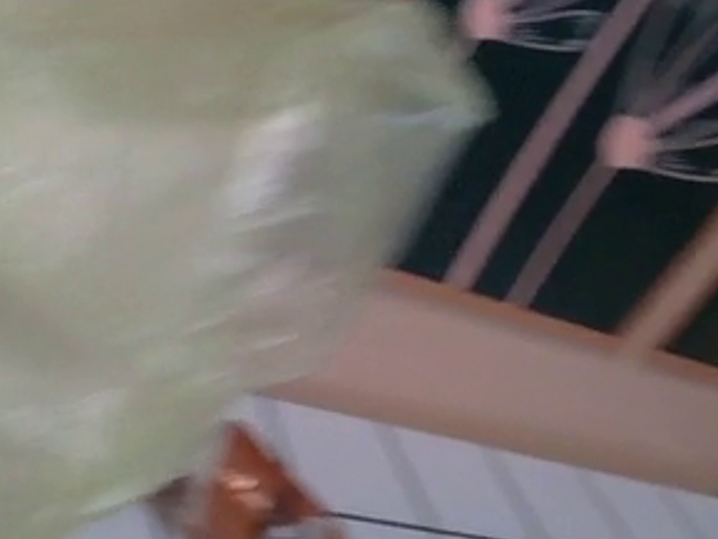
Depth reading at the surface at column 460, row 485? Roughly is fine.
Approximately 690 millimetres
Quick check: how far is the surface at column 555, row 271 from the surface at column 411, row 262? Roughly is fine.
Approximately 114 millimetres
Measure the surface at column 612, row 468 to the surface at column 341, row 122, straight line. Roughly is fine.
Approximately 730 millimetres
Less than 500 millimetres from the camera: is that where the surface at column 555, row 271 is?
Nope
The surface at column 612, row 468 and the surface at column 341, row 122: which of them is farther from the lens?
The surface at column 612, row 468
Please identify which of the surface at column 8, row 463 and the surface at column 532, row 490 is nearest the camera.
The surface at column 8, row 463
